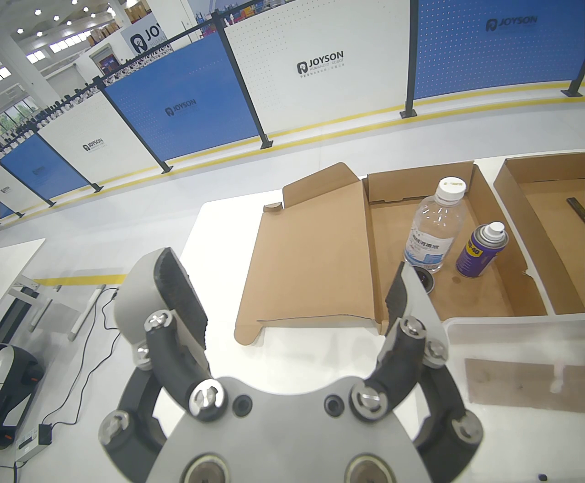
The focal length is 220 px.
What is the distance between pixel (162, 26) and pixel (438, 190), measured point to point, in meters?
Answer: ~2.694 m
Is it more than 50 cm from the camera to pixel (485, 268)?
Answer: nope
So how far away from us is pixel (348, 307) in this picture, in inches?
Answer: ~13.5 in
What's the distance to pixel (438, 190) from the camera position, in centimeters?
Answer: ~26.6 cm
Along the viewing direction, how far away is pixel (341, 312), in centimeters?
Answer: ~34.4 cm
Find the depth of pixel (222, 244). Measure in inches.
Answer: ~23.0 in
